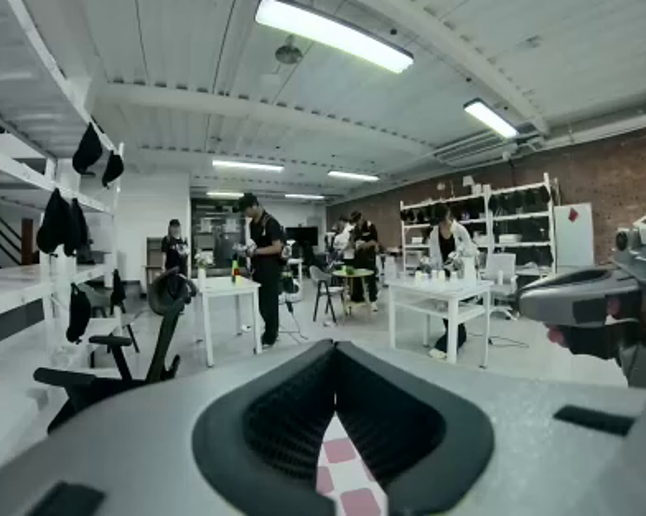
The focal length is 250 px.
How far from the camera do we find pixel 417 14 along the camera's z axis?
120.3cm

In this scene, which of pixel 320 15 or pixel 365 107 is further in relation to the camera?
pixel 365 107

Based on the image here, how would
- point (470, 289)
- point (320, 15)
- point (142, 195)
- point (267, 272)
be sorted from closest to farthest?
point (320, 15) → point (470, 289) → point (267, 272) → point (142, 195)

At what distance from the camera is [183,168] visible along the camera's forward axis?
4.490 meters

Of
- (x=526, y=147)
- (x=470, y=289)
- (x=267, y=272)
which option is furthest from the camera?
(x=526, y=147)

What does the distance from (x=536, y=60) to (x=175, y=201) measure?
237.45 inches

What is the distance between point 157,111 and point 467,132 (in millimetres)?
4626

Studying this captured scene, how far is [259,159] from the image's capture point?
14.823 feet

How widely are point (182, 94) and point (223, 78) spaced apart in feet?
1.756

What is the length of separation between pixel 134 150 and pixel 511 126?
19.090ft

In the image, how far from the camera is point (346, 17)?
133.4 centimetres

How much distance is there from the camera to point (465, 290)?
172.9 centimetres

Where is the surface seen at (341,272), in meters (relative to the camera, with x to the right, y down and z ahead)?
(0.261, 0.208, 3.443)

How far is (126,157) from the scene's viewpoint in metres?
3.562

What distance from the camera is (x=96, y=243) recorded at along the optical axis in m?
3.888

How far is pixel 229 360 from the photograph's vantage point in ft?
7.710

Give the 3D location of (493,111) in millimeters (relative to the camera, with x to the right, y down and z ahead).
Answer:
(1928, -1583, 2142)

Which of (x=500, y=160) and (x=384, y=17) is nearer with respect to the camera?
(x=384, y=17)

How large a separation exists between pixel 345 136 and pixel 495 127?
204.6cm

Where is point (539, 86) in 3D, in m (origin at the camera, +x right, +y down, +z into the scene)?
(2.565, -1.905, 1.903)

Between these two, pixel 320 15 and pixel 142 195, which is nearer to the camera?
pixel 320 15

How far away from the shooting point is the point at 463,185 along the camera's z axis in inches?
158.34

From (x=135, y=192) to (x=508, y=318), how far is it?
6776mm
